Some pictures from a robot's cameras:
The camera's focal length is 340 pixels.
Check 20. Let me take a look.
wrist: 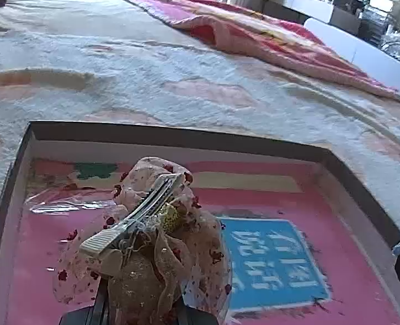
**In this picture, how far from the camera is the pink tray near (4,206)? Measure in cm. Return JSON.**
{"estimate_cm": 17.0}

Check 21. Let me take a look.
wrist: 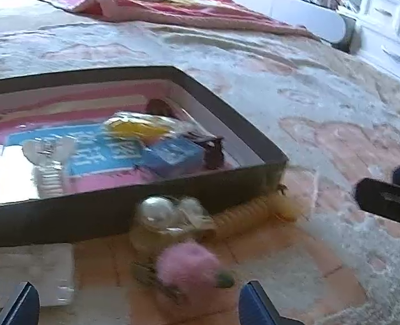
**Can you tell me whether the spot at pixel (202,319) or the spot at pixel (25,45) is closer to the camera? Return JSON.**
{"estimate": "spot at pixel (202,319)"}

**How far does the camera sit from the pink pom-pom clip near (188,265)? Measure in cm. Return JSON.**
{"estimate_cm": 15.8}

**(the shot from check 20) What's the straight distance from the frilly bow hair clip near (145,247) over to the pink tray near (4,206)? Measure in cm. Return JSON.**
{"estimate_cm": 11.6}

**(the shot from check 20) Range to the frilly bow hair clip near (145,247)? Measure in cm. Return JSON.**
{"estimate_cm": 10.2}

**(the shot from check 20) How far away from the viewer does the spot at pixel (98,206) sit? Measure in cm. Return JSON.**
{"estimate_cm": 23.9}

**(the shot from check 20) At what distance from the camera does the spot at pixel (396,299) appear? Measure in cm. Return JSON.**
{"estimate_cm": 23.9}

